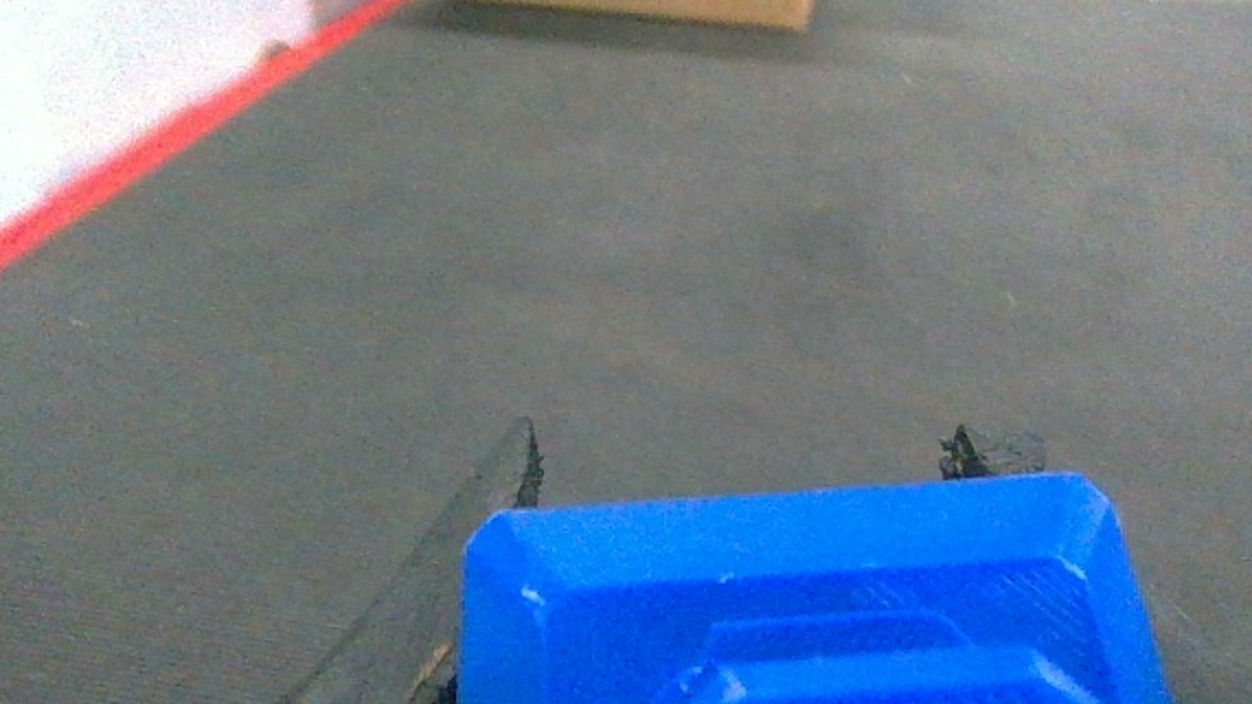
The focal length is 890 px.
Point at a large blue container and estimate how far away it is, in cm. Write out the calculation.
Pixel: (937, 623)
Edges: (463, 621), (1147, 621)
Size in the image = 1147 - 463 = 684 px
Actual size ≈ 4.9 cm
Depth = focal length · actual size / size in the image = 890 · 4.9 / 684 = 6.4 cm
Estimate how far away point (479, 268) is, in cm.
58.9
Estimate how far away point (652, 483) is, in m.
0.43
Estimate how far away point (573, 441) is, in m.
0.45
